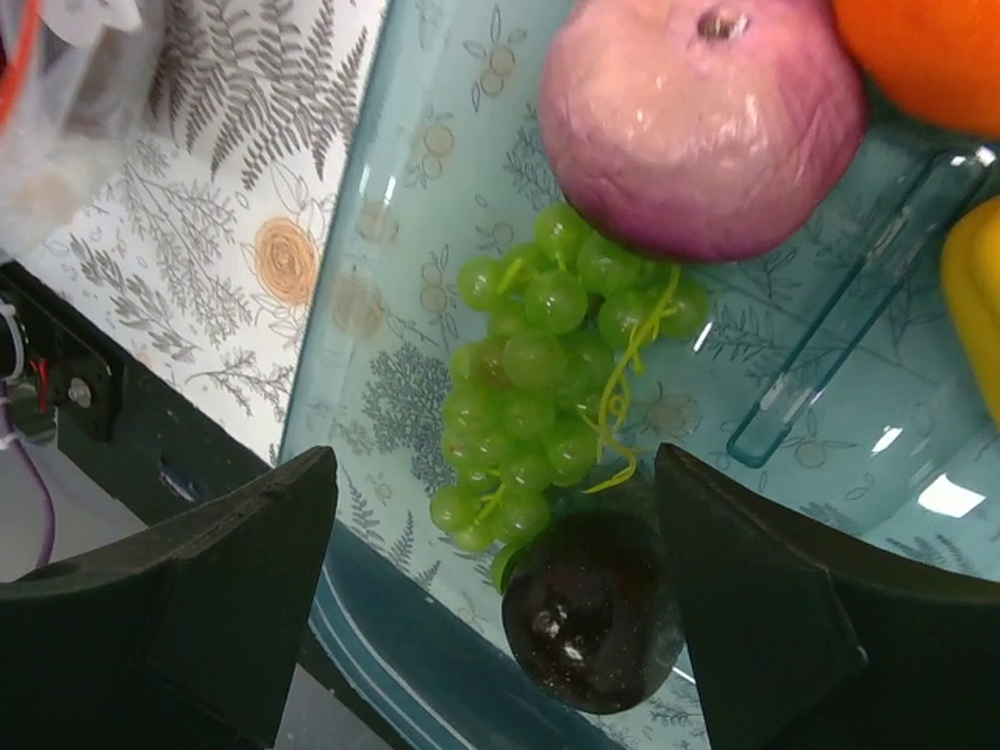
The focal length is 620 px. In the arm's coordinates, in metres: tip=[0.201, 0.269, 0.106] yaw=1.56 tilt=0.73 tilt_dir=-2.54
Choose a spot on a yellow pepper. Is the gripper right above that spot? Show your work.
Yellow pepper: at (971, 261)
Going straight down, the gripper lands at: (576, 397)
Error right in the image ≈ 0.093 m
Error up in the image ≈ 0.048 m
Image right, in the arm's axes = (cos(yaw), sin(yaw)) = (cos(1.56), sin(1.56)) = (0.011, 1.000)
Image up, in the arm's axes = (-sin(yaw), cos(yaw)) = (-1.000, 0.011)
Move = error right × image right + error up × image up = 0.093 × (0.011, 1.000) + 0.048 × (-1.000, 0.011) = (-0.047, 0.094) m
New position = tip + move = (0.201, 0.269) + (-0.047, 0.094) = (0.154, 0.363) m
Length of the move = √((-0.047)² + 0.094²) = 0.105 m
Lined up (within 0.02 m)? 0.105 ≥ 0.02, so no
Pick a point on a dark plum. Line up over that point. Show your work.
Dark plum: at (591, 616)
Going straight down, the gripper lands at: (576, 397)
Error right in the image ≈ 0.015 m
Error up in the image ≈ -0.065 m
Image right, in the arm's axes = (cos(yaw), sin(yaw)) = (cos(1.56), sin(1.56)) = (0.011, 1.000)
Image up, in the arm's axes = (-sin(yaw), cos(yaw)) = (-1.000, 0.011)
Move = error right × image right + error up × image up = 0.015 × (0.011, 1.000) + (-0.065) × (-1.000, 0.011) = (0.065, 0.014) m
New position = tip + move = (0.201, 0.269) + (0.065, 0.014) = (0.266, 0.283) m
Length of the move = √(0.065² + 0.014²) = 0.066 m
Lined up to begin with (within 0.02 m)? 0.066 ≥ 0.02, so no
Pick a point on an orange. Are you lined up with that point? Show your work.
Orange: at (928, 50)
Going straight down, the gripper lands at: (576, 397)
Error right in the image ≈ 0.077 m
Error up in the image ≈ 0.087 m
Image right, in the arm's axes = (cos(yaw), sin(yaw)) = (cos(1.56), sin(1.56)) = (0.011, 1.000)
Image up, in the arm's axes = (-sin(yaw), cos(yaw)) = (-1.000, 0.011)
Move = error right × image right + error up × image up = 0.077 × (0.011, 1.000) + 0.087 × (-1.000, 0.011) = (-0.086, 0.078) m
New position = tip + move = (0.201, 0.269) + (-0.086, 0.078) = (0.115, 0.347) m
Length of the move = √((-0.086)² + 0.078²) = 0.116 m
Lined up (within 0.02 m)? 0.116 ≥ 0.02, so no
